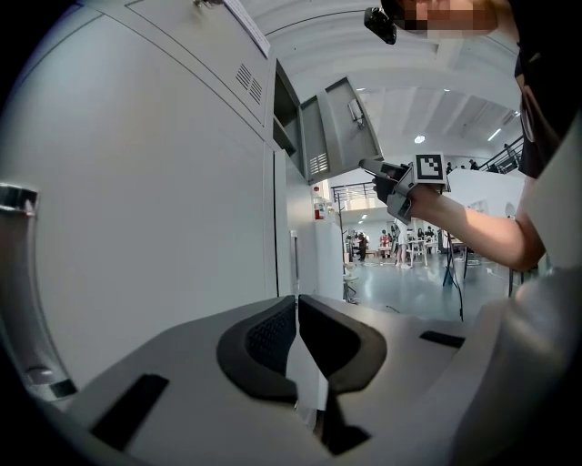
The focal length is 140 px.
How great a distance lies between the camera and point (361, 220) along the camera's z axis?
13.774ft

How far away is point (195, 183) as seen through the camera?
0.10 m

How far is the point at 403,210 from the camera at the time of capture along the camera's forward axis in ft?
0.83

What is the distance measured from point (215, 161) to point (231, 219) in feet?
0.20

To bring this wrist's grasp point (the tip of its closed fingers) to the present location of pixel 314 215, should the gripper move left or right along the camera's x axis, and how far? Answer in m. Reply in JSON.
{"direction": "right", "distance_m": 0.072}

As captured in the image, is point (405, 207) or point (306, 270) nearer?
point (405, 207)

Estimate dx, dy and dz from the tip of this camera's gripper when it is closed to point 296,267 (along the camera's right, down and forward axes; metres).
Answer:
(0.002, 0.026, 0.179)

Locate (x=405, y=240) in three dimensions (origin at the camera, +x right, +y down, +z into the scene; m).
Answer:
(3.154, 0.297, 3.220)

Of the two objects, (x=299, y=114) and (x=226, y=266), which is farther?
(x=299, y=114)

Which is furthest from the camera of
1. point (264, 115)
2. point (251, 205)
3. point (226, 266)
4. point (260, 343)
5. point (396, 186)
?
point (396, 186)

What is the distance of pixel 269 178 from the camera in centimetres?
21.6

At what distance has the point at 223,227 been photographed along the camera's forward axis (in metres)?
0.12

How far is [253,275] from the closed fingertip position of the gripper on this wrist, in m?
0.07

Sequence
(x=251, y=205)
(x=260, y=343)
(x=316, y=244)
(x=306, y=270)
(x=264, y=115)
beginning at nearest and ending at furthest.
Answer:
1. (x=260, y=343)
2. (x=251, y=205)
3. (x=264, y=115)
4. (x=306, y=270)
5. (x=316, y=244)

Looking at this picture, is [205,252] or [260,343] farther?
[205,252]

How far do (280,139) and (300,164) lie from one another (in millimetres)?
117

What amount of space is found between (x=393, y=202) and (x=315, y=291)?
1.119 ft

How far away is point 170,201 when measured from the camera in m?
0.08

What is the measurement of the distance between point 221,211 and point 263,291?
115 mm

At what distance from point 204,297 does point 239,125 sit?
201 mm

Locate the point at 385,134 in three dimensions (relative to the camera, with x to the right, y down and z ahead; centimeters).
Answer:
(288.4, -299.0, 328.5)

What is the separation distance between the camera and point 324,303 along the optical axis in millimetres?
89

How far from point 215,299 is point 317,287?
412mm

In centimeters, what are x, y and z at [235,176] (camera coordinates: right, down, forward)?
(-6.4, -6.1, 14.2)

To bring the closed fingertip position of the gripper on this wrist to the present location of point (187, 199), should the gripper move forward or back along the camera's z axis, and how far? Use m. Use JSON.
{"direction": "back", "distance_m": 0.019}

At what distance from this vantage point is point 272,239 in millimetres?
209

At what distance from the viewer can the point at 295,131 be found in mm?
516
